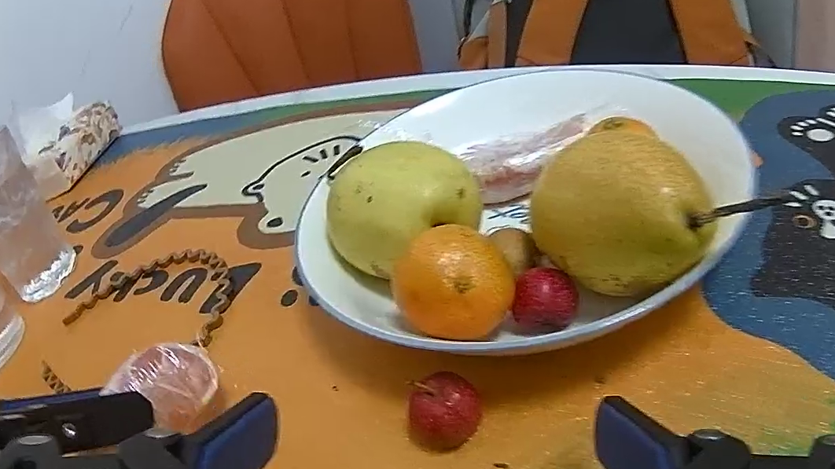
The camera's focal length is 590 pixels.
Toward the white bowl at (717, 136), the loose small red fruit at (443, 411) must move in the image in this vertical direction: up.
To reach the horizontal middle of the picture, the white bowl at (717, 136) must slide left.
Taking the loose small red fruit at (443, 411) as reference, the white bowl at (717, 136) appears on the right side in the photo.
